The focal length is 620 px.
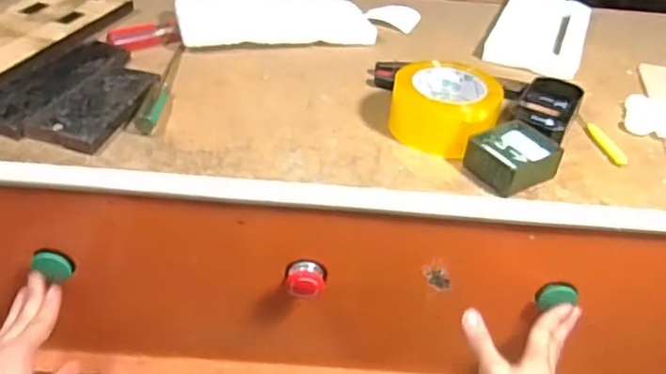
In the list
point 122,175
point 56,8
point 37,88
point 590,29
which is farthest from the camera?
point 590,29

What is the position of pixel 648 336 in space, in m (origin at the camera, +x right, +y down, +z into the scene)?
(0.351, 0.167, 0.691)

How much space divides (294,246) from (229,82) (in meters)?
0.23

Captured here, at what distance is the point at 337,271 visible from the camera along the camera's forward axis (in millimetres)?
646

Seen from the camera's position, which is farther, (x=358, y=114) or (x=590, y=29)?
(x=590, y=29)

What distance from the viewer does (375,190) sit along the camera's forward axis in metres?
0.59

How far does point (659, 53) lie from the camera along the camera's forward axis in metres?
0.92

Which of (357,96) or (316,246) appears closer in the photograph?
(316,246)

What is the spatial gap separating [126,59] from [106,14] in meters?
0.11

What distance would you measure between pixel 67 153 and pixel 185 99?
0.15 m

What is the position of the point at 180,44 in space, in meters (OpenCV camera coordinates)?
(-0.198, -0.184, 0.803)

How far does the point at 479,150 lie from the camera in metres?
0.61

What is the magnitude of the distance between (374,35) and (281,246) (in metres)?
0.36

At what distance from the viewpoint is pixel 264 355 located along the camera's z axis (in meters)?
0.72

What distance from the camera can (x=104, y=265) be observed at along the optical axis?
713 millimetres

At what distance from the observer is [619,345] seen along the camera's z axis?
0.70m

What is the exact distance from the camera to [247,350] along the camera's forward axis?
70.9cm

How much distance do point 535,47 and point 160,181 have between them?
1.843ft

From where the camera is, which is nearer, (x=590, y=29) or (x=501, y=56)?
(x=501, y=56)

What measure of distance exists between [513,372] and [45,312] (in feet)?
1.49

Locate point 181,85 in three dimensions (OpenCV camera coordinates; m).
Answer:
(-0.177, -0.119, 0.721)

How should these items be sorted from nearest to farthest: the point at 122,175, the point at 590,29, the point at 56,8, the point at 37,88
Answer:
the point at 122,175 < the point at 37,88 < the point at 56,8 < the point at 590,29

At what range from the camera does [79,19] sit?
0.79m
